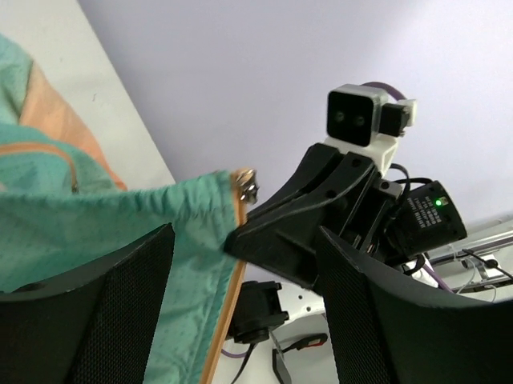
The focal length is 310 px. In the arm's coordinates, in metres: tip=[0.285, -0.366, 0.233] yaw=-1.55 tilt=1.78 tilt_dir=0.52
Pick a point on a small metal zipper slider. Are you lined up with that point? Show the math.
Small metal zipper slider: pixel (246, 183)
Where the gripper would land, going straight down: left of the picture
Offset right in the picture ~ -0.018 m (measured in the arm's xy plane; from this camera angle, the point appears right of the landing spot)
Offset up in the picture ~ 0.014 m
Picture right, in the arm's axes = (cos(yaw), sin(yaw)) = (cos(-1.55), sin(-1.55)) = (0.021, -1.000)
Picture up, in the arm's axes = (-sin(yaw), cos(yaw)) = (1.000, 0.021)
Move = offset right * picture right + offset up * picture up = -0.018 * (0.021, -1.000) + 0.014 * (1.000, 0.021) = (0.014, 0.018) m
Target = tip + move = (0.285, -0.366) + (0.014, 0.018) = (0.299, -0.348) m
Length of the move = sqrt(0.014**2 + 0.018**2) = 0.023 m
Lined up (within 0.02 m)? 0.023 >= 0.02, so no
